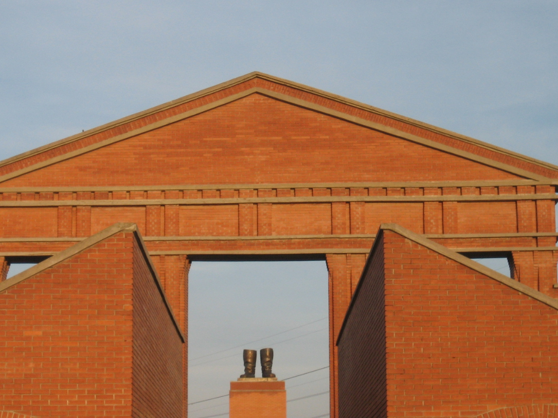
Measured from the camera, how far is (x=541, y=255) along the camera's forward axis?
29926 mm

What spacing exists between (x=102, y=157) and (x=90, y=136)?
0.72m

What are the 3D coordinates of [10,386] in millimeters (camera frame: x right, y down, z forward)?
(-3641, 2416, 13694)

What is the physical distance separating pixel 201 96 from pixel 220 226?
4071mm

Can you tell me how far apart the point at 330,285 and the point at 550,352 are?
54.1 feet

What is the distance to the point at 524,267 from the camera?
2983 cm

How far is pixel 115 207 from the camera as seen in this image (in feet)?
101

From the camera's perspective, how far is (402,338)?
13.9 metres

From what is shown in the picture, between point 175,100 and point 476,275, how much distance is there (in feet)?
60.6

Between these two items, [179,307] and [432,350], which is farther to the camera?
[179,307]

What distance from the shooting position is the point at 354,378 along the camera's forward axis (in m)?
19.6

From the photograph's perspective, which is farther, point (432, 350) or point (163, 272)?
point (163, 272)

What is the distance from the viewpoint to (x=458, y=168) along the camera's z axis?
30.7 meters

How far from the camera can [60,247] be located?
30159 millimetres

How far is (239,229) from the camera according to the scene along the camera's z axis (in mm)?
30572

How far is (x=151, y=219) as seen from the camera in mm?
30499

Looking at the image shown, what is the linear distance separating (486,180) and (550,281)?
11.5 ft

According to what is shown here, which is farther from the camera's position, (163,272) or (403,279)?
(163,272)

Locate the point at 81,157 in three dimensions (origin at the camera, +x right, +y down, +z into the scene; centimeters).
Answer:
(-603, -157, 3085)

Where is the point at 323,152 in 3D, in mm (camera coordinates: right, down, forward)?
(1344, -1707, 30877)

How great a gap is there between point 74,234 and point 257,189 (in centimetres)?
567
